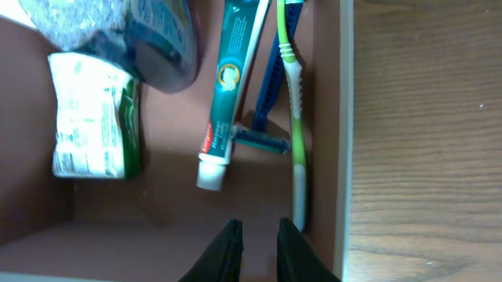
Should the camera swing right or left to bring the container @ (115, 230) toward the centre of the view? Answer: left
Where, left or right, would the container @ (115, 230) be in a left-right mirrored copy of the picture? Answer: right
